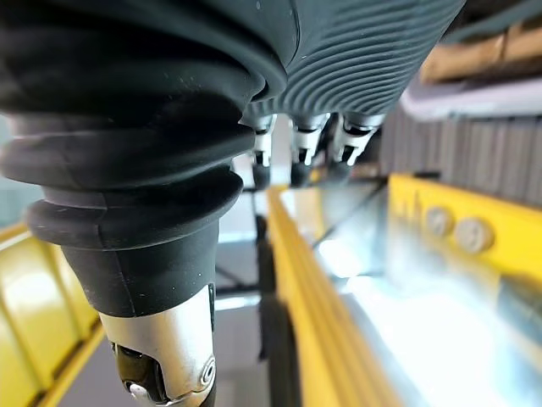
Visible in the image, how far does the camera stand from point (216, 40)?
47 millimetres

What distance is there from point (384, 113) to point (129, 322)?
12.2cm

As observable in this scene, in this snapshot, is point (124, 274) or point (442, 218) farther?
point (442, 218)

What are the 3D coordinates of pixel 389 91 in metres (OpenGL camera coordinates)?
(0.045, 0.044, -0.091)

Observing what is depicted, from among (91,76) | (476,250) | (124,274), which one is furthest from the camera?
(476,250)

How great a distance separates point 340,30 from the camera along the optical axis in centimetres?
6.1

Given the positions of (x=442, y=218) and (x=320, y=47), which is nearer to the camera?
(x=320, y=47)

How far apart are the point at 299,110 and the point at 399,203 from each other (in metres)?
0.937

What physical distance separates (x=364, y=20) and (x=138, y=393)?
0.389 ft

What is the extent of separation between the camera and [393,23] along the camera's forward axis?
0.201ft

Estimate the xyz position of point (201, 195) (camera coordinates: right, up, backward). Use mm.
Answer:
(-15, 5, -61)

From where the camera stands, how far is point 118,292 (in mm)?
64

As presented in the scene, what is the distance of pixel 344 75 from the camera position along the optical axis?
0.261ft

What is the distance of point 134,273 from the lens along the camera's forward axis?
62mm

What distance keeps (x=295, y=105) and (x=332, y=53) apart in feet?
0.088

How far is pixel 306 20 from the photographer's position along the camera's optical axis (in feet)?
0.182

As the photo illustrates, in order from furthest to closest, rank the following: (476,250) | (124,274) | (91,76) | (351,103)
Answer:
(476,250)
(351,103)
(124,274)
(91,76)

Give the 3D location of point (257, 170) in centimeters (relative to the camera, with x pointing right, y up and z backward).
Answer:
(-0.5, 3.3, -18.4)

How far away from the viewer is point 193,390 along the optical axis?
86mm

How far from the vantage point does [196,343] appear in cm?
8.1

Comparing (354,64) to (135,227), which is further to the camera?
(354,64)

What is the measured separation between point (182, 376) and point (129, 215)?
0.190 ft

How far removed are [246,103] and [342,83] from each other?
3.8cm
